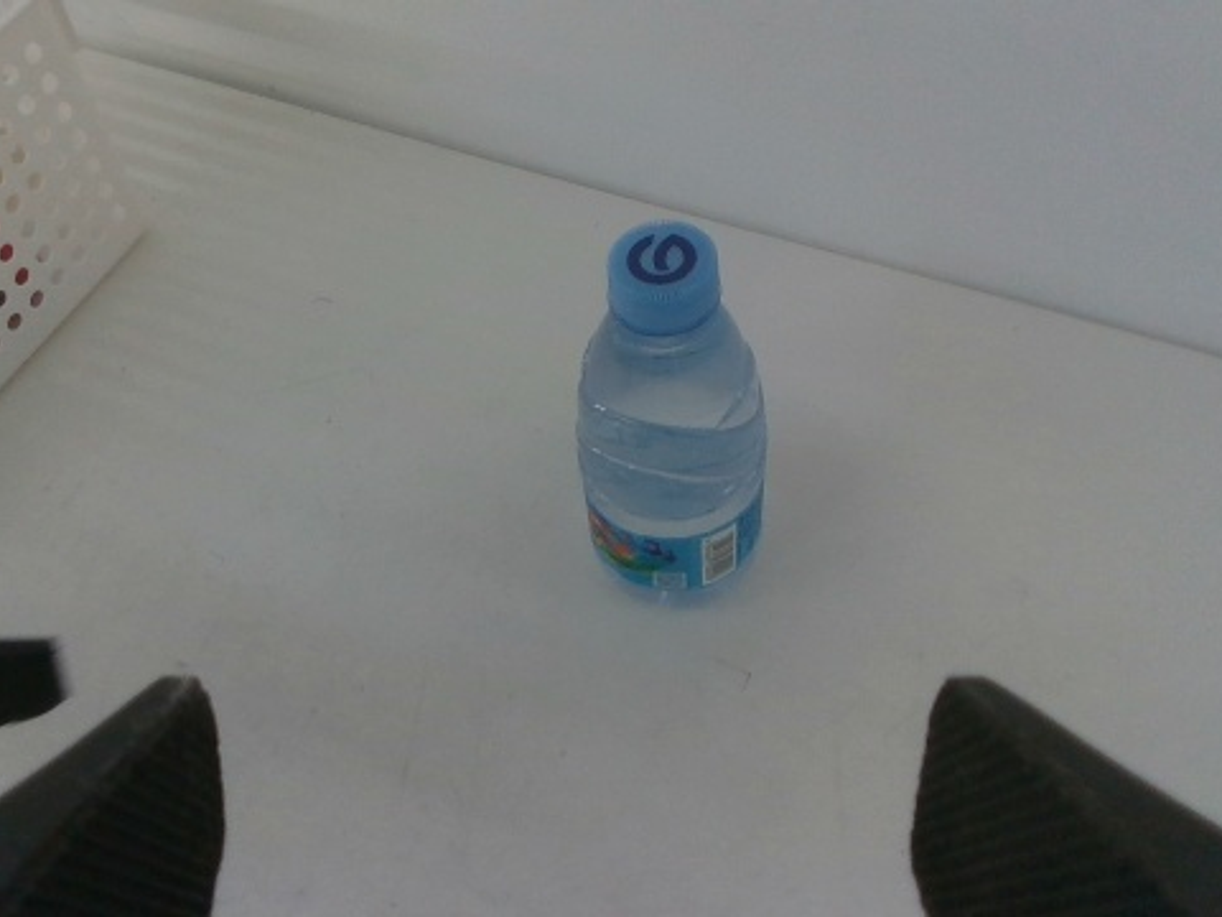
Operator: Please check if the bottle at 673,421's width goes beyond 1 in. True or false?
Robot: True.
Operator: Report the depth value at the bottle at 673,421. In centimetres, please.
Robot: 34.8 cm.
